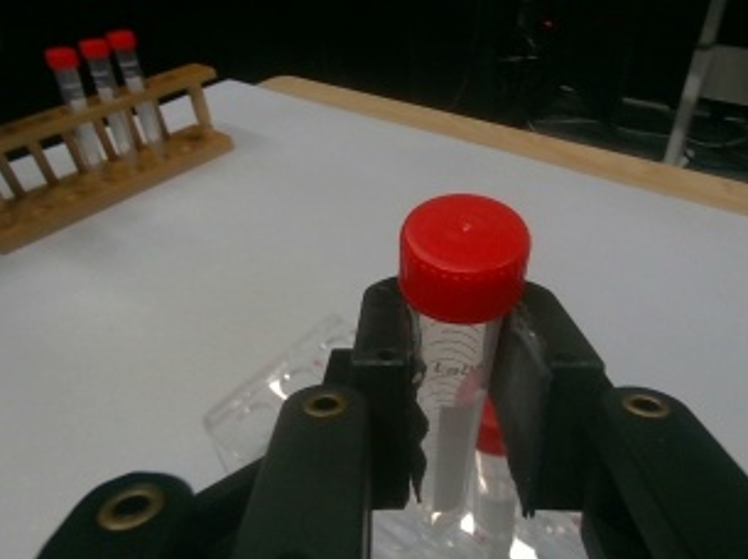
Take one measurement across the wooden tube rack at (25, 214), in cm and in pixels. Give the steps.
True span ~ 8.3 cm
Edge pixels: (74, 114), (105, 207)
Span in the image = sqrt((105 - 74)**2 + (207 - 114)**2) = 98 px
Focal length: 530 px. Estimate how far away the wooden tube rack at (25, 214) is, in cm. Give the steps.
Depth = focal length * true span / span in the image = 530 * 8.3 / 98 = 44.9 cm
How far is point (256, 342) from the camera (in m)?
0.348
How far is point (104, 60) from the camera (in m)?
0.454
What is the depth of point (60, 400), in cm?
31.7
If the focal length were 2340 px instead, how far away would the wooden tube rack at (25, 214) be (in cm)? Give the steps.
Depth = focal length * true span / span in the image = 2340 * 8.3 / 98 = 198.2 cm
